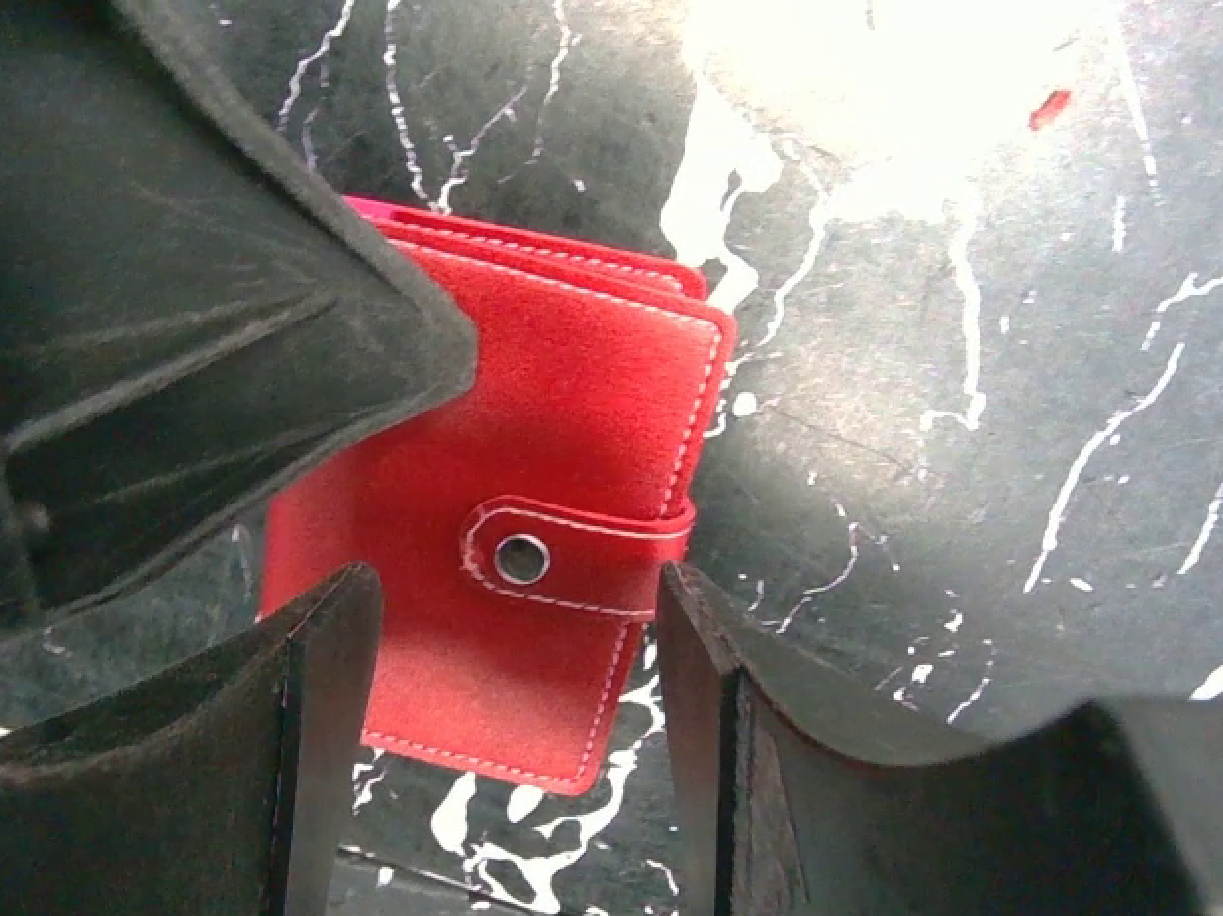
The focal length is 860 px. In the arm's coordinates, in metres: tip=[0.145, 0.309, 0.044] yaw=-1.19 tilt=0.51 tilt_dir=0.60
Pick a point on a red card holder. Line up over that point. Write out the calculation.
Red card holder: at (511, 511)
Spot straight below the gripper: (518, 564)
Gap right in the image ≈ -0.001 m
Gap up in the image ≈ 0.011 m
Image right, in the arm's axes = (cos(yaw), sin(yaw)) = (cos(-1.19), sin(-1.19)) = (0.372, -0.928)
Image up, in the arm's axes = (-sin(yaw), cos(yaw)) = (0.928, 0.372)
Move = gap right × image right + gap up × image up = -0.001 × (0.372, -0.928) + 0.011 × (0.928, 0.372) = (0.010, 0.005) m
Target = tip + move = (0.145, 0.309) + (0.010, 0.005) = (0.155, 0.314) m
Distance to move = √(0.010² + 0.005²) = 0.011 m
Already lined up (within 0.02 m)? 0.011 < 0.02, so yes
